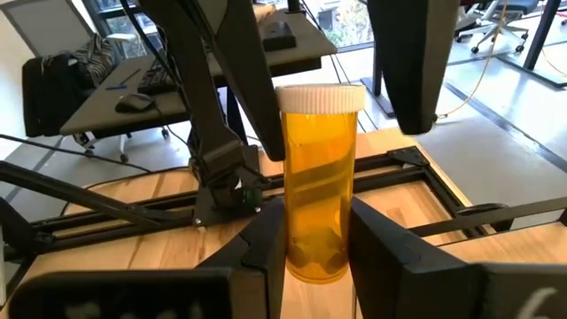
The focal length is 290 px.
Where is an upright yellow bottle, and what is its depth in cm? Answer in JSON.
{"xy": [320, 181], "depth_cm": 8.6}
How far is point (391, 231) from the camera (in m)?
0.075
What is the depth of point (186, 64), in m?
0.353
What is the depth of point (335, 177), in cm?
8.7
